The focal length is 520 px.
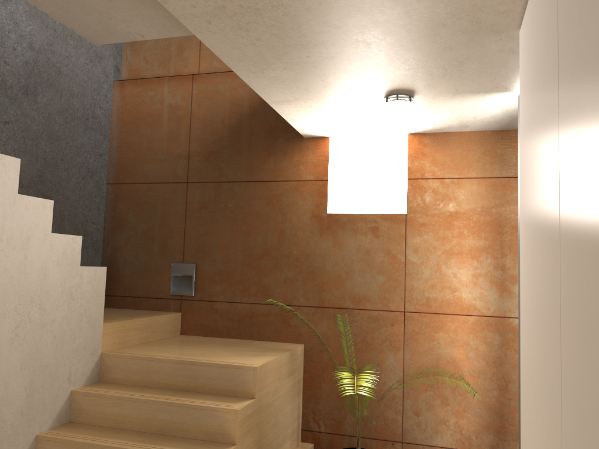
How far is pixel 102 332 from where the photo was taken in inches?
129

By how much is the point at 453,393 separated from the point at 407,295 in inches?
28.9

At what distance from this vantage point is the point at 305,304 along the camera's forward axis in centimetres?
396

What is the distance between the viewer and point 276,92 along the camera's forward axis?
3.06 m

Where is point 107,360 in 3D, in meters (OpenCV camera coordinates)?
(-1.21, 0.85, 3.26)

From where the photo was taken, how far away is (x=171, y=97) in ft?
14.6

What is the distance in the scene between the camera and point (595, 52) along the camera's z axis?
101cm

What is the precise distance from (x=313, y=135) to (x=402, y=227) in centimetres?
98

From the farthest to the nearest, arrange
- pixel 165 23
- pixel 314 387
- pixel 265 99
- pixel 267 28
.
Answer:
pixel 314 387 > pixel 265 99 > pixel 165 23 > pixel 267 28

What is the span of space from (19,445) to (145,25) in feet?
7.66

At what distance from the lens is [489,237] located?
363cm

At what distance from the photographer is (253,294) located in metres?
4.09

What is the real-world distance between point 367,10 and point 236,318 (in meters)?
2.71

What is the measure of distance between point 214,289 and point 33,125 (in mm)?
1807

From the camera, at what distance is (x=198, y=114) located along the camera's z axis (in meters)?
4.37

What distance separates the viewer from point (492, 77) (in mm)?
2712

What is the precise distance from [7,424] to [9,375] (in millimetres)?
241

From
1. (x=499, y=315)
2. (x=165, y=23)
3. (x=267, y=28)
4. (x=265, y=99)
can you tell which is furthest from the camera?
(x=499, y=315)

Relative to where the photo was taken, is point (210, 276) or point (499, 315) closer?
point (499, 315)

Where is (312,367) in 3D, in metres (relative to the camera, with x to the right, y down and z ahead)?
(0.10, 1.08, 3.90)

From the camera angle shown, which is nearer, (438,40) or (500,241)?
(438,40)

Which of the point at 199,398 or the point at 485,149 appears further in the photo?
the point at 485,149

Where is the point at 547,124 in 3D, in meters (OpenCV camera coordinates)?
(0.72, -0.29, 1.51)
